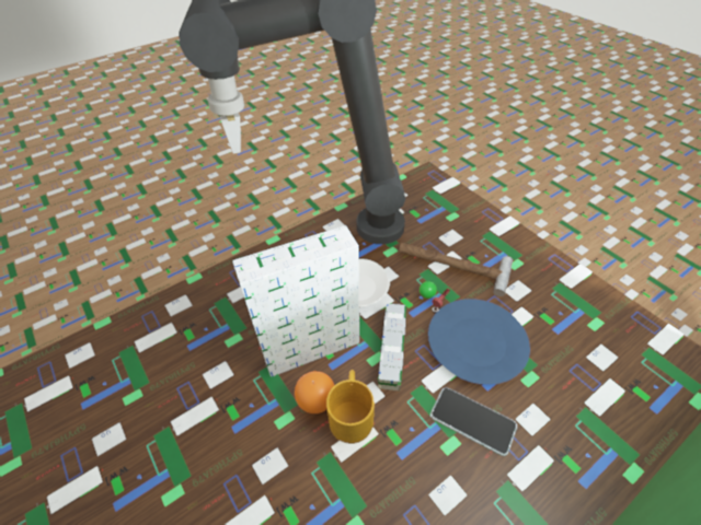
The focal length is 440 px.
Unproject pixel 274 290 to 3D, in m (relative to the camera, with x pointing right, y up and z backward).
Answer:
(-0.126, -0.046, -0.724)

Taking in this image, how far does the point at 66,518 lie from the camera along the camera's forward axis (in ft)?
2.430

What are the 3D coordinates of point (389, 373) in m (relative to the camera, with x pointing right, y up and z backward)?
(0.076, -0.218, -0.862)

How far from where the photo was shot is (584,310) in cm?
100.3

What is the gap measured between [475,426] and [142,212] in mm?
2458

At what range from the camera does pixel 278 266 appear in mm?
705

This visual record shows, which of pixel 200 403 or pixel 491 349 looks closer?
pixel 200 403

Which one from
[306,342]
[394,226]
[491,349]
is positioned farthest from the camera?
[394,226]

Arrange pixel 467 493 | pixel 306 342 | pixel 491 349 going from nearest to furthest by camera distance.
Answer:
1. pixel 467 493
2. pixel 306 342
3. pixel 491 349

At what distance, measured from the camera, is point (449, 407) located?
0.848 metres

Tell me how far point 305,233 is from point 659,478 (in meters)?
0.897

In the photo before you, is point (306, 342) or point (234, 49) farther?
point (306, 342)

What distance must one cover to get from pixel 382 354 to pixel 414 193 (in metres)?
0.578

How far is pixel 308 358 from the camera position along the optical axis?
91.6cm

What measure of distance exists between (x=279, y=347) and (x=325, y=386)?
0.381ft

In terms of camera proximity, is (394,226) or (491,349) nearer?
(491,349)

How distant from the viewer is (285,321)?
2.606 feet

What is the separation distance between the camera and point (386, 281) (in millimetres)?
1046

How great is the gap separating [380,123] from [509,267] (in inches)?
18.33

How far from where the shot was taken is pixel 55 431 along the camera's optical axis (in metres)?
0.841

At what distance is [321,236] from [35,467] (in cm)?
67.0

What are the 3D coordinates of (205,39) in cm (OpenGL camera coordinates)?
(-24.8, 38.1, -75.0)

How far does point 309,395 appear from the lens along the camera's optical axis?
0.809 metres
